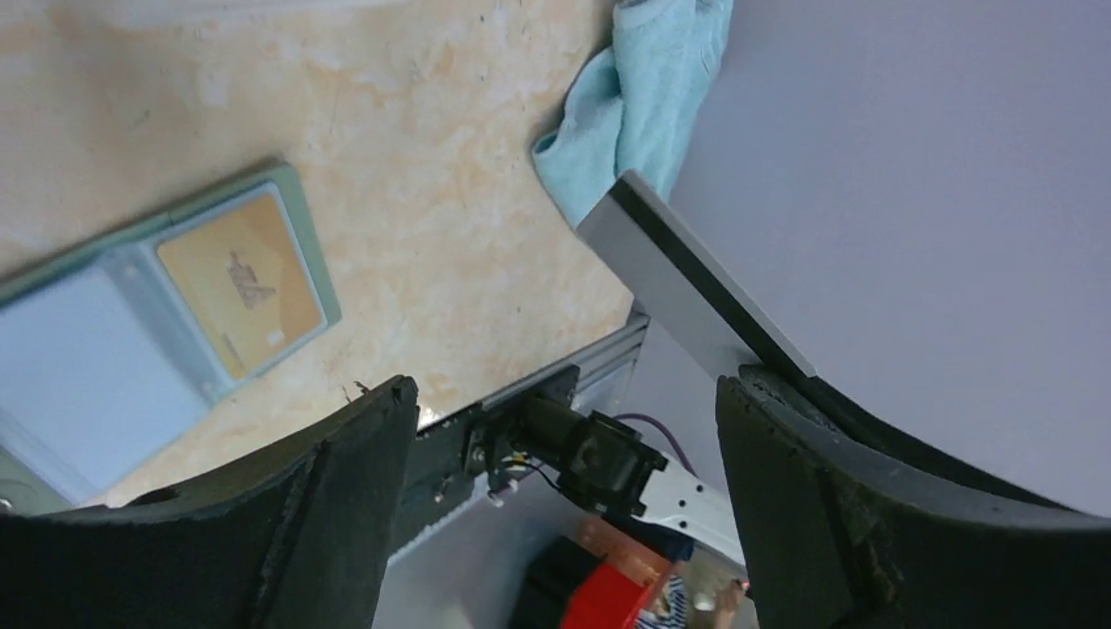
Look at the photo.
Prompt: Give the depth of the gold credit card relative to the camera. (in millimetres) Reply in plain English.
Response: 258mm.

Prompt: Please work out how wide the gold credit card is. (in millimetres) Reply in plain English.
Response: 54mm or so.

